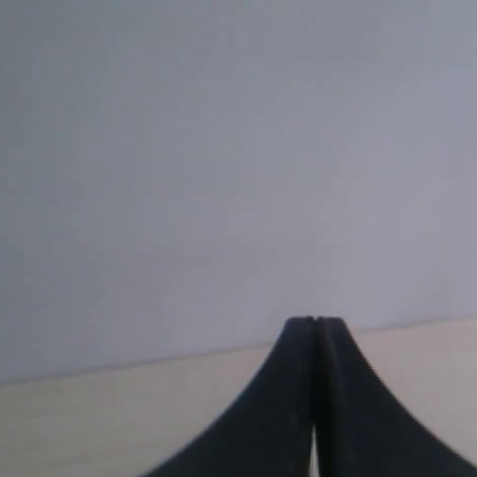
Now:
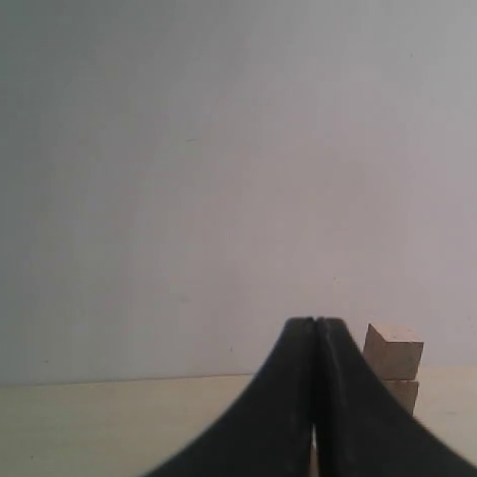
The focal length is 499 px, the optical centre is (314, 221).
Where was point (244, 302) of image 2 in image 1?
[326, 273]
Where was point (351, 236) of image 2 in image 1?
[474, 185]
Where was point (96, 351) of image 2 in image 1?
[145, 338]
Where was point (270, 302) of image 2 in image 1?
[358, 270]
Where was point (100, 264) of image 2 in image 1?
[138, 248]
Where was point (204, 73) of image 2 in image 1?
out of view
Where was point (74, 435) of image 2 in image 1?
[133, 464]
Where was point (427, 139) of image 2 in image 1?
out of view
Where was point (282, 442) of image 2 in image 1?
on the gripper
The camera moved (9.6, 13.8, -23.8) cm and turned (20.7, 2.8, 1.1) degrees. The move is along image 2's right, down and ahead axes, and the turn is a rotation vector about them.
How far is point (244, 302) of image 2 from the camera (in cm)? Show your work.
In image 1: (326, 273)
Lens distortion: small
With the camera's turn undone = (326, 273) rotated by (-20.7, -2.8, -1.1) degrees = (304, 471)
Shift in y = 471 - 302 = 169 px
Pixels from centre = 471 - 221 = 250 px
Depth = (focal length × move down - pixels from centre × move ahead) / shift = (499 × 13.8 - 250 × (-23.8)) / 169 = (6886.2 - (-5950)) / 169 = 12836.2 / 169 = 76.0 cm
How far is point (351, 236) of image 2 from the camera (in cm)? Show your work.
In image 1: (474, 185)
Lens distortion: small
With the camera's turn undone = (474, 185) rotated by (-20.7, -2.8, -1.1) degrees = (454, 366)
Shift in y = 366 - 236 = 130 px
Pixels from centre = 366 - 221 = 145 px
Depth = (focal length × move down - pixels from centre × move ahead) / shift = (499 × 13.8 - 145 × (-23.8)) / 130 = (6886.2 - (-3451)) / 130 = 10337.2 / 130 = 79.5 cm
